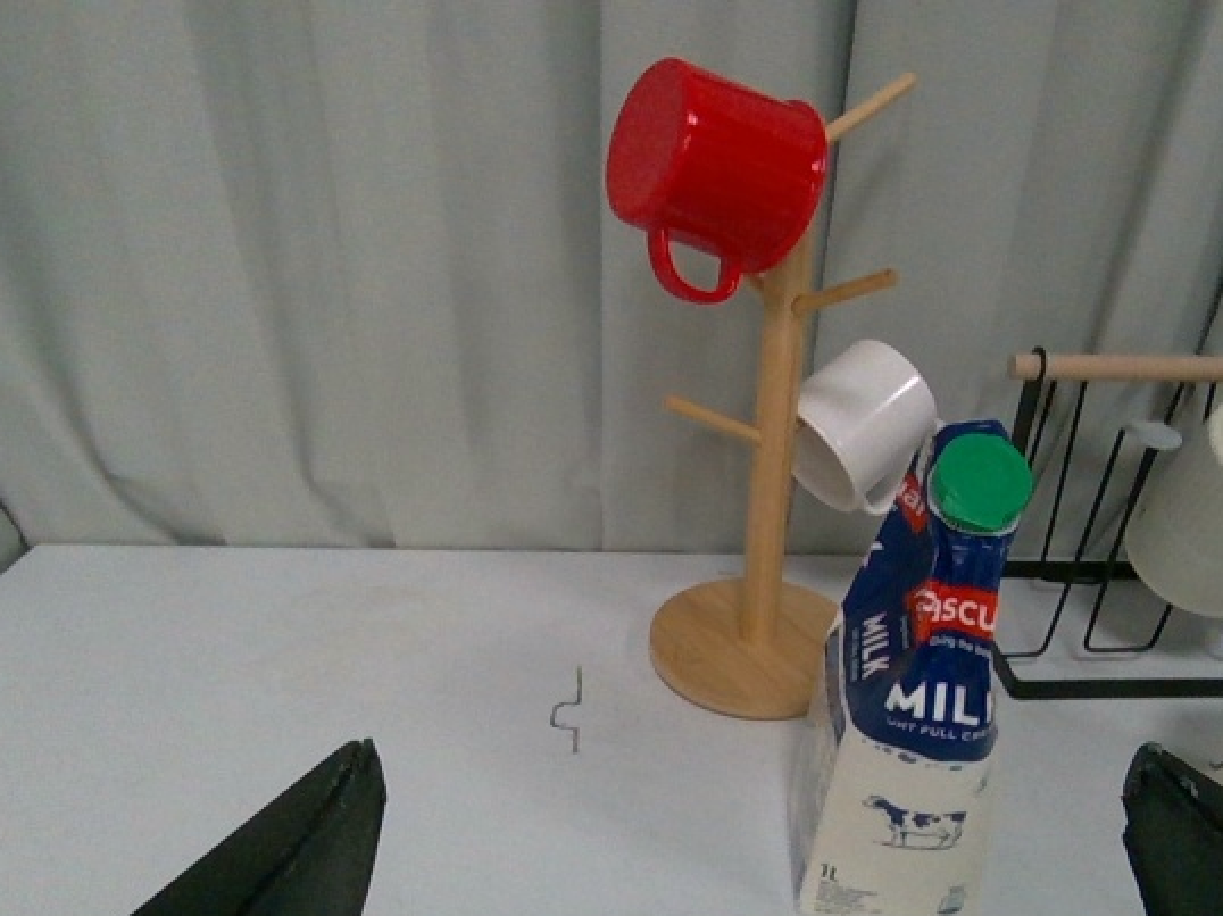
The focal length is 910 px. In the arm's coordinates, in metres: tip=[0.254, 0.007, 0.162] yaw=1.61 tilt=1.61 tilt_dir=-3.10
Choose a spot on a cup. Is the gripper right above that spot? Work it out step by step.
Cup: pixel (717, 164)
Spot straight below the gripper: below the image
Error right in the image ≈ 0.016 m
Error up in the image ≈ 0.306 m
Image right, in the arm's axes = (cos(yaw), sin(yaw)) = (cos(1.61), sin(1.61)) = (-0.039, 0.999)
Image up, in the arm's axes = (-sin(yaw), cos(yaw)) = (-0.999, -0.039)
Move = error right × image right + error up × image up = 0.016 × (-0.039, 0.999) + 0.306 × (-0.999, -0.039) = (-0.306, 0.004) m
Target = tip + move = (0.254, 0.007) + (-0.306, 0.004) = (-0.052, 0.011) m
Distance to move = √((-0.306)² + 0.004²) = 0.306 m
Lined up (within 0.02 m)? 0.306 ≥ 0.02, so no
